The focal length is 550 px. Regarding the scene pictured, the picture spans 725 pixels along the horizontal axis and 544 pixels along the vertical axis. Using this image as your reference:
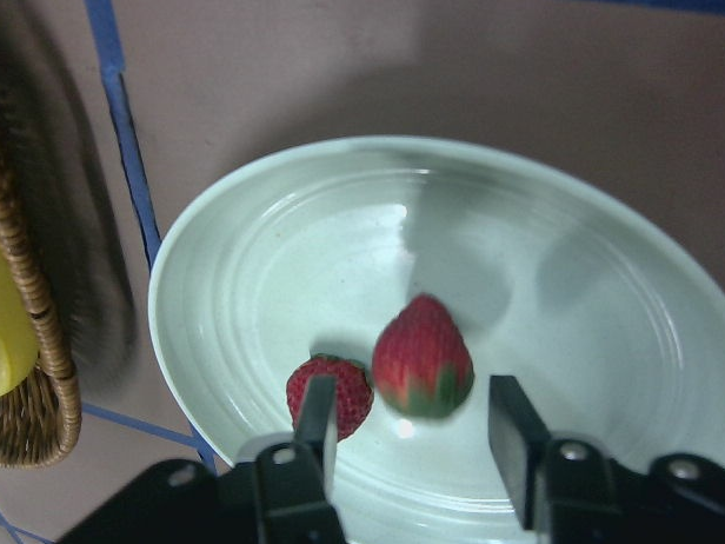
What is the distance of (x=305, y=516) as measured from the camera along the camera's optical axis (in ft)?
0.28

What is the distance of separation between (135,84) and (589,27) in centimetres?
13.0

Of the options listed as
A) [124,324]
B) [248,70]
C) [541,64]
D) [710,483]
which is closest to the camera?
[710,483]

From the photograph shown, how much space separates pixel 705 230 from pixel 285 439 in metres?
0.12

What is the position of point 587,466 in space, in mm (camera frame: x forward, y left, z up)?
(103, -42, -37)

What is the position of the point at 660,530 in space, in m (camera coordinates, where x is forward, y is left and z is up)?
(0.080, -0.044, -0.038)

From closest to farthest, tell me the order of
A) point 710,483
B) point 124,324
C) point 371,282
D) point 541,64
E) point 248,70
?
point 710,483 < point 541,64 < point 248,70 < point 371,282 < point 124,324

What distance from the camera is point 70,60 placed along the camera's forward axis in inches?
6.81

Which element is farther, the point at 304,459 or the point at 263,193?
the point at 263,193

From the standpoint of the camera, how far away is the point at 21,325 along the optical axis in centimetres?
21.9

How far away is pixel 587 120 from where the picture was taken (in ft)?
0.44

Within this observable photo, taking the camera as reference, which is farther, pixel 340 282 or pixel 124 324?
pixel 124 324

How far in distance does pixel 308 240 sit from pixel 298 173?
3.0cm

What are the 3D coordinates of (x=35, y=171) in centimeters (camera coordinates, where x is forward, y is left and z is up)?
(20.6, 12.1, 3.7)

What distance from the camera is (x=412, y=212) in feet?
0.50

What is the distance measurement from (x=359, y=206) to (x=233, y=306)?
0.228 feet

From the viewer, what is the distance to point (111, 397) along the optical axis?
0.963 feet

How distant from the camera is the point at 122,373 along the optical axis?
0.900ft

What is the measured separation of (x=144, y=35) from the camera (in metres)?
0.16

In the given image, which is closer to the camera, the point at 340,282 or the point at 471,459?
the point at 340,282

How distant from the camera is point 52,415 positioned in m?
0.27

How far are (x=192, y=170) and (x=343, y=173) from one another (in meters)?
0.06
